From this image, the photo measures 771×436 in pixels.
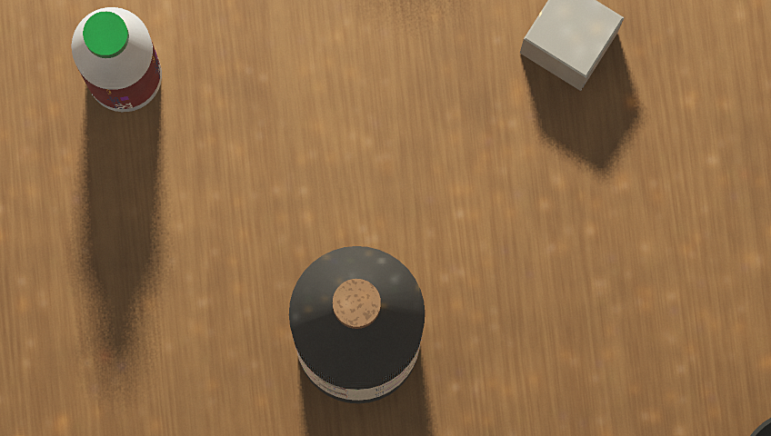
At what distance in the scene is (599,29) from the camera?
7.655ft

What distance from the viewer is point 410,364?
2239mm

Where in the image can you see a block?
[571, 38]

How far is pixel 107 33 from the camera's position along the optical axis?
2.217 meters

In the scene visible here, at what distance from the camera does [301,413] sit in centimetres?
236.2

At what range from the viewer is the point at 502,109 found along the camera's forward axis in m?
2.389

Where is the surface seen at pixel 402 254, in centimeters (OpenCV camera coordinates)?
(1.2, 2.6, 237.6)

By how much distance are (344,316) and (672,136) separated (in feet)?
1.378

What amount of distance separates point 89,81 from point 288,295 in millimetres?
222

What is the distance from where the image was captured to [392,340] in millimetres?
2109

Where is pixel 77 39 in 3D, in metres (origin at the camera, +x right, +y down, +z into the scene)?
(-0.210, -0.122, 2.257)

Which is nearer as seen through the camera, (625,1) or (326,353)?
(326,353)

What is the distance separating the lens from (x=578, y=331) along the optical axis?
237.0 centimetres

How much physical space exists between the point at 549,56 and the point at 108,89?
0.312 m

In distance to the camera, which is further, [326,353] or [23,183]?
[23,183]

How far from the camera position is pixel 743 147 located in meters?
2.387

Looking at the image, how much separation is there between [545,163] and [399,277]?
0.292 metres
